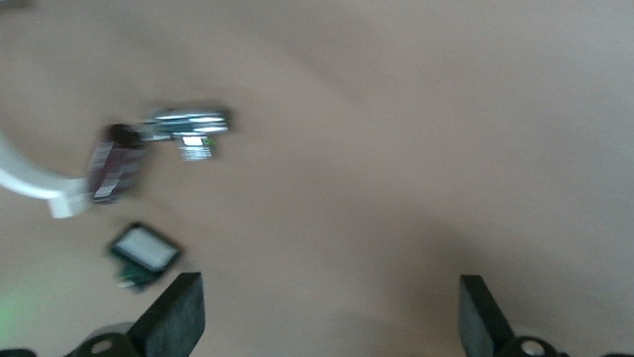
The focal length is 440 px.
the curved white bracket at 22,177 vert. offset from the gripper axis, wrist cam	Up: 0.4 in.
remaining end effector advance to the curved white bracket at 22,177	7.6 in.
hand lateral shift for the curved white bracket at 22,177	Left: 10.5 in.
